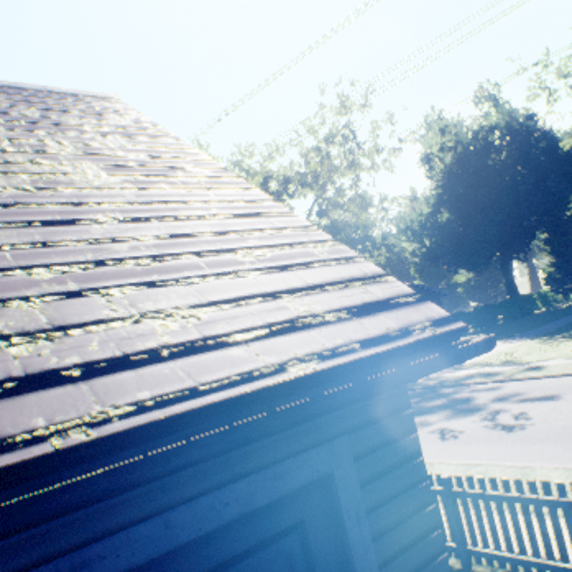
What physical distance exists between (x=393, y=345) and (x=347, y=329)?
0.32 metres

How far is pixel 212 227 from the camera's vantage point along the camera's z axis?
4539mm

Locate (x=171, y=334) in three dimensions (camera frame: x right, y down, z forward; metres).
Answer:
(-0.59, 0.26, 3.04)

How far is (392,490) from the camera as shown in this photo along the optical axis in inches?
132

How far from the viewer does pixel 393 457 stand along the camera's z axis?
11.2 ft

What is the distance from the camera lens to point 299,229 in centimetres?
488

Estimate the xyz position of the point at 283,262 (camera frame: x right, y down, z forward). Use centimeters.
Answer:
(1, -19, 416)

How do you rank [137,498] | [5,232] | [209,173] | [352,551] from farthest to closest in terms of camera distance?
[209,173] > [5,232] > [352,551] > [137,498]

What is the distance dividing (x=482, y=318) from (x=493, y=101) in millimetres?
22371

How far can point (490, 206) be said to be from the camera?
170 ft

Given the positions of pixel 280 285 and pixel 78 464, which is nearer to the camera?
pixel 78 464

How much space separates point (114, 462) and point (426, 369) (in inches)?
69.6

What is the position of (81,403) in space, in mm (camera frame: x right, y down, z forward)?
(-848, 505, 2469)

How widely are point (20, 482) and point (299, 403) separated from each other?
114cm

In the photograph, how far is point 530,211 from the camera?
5396cm

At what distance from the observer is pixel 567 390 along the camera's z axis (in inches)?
613

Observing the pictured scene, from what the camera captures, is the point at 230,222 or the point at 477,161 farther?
the point at 477,161

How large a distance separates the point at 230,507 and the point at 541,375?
18861mm

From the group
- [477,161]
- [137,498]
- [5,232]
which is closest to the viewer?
[137,498]

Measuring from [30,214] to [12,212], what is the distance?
4.2 inches

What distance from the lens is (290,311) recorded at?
11.4ft

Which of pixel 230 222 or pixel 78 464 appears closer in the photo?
pixel 78 464

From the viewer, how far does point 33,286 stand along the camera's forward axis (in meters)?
3.27
